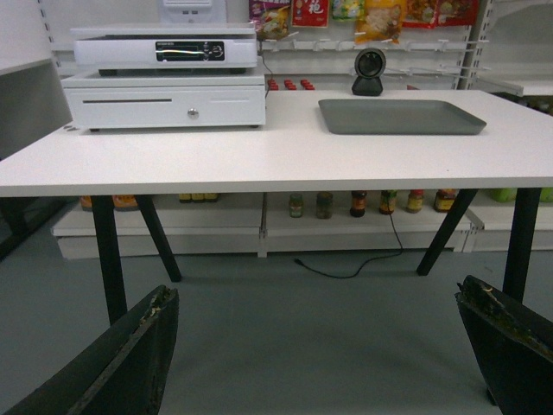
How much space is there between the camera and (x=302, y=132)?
0.76 m

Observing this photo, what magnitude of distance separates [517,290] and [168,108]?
38.25 inches

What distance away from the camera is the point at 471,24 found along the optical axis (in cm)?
146.1

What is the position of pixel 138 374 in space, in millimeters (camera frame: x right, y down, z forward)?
(-34, 37, 81)

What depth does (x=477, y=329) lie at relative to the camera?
0.09m

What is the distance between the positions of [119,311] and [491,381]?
94.9 centimetres

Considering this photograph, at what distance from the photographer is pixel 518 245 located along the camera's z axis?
0.89m

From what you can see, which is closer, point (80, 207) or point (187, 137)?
point (187, 137)

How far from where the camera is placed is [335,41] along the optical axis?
1501 millimetres

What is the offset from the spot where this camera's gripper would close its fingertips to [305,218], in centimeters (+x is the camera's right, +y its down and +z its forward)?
(9.3, -0.7, 148.0)

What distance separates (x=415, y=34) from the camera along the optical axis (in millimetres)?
1499

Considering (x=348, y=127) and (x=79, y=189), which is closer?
(x=79, y=189)

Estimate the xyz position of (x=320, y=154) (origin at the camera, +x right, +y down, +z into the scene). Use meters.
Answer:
(0.071, -0.113, 0.653)

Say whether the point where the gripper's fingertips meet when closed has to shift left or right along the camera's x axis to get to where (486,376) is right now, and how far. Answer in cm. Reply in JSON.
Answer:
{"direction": "right", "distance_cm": 4.5}

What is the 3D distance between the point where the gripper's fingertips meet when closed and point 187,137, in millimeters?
684

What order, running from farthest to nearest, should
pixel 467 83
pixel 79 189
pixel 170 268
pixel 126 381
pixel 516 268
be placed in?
pixel 467 83, pixel 170 268, pixel 516 268, pixel 79 189, pixel 126 381

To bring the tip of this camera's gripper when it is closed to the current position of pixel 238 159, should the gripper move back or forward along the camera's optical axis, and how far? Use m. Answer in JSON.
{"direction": "forward", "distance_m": 0.528}

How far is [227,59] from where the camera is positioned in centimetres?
69.4

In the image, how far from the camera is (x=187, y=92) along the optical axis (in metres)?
0.72

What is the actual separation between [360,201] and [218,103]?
950 millimetres

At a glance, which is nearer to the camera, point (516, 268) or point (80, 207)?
point (516, 268)

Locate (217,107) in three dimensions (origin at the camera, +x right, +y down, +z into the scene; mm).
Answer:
(-137, -225, 734)

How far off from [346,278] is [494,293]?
142.4cm

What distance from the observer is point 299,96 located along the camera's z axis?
1.09m

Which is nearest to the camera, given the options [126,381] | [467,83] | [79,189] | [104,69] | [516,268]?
[126,381]

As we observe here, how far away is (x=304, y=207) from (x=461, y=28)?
1041 millimetres

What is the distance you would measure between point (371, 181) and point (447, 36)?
1329mm
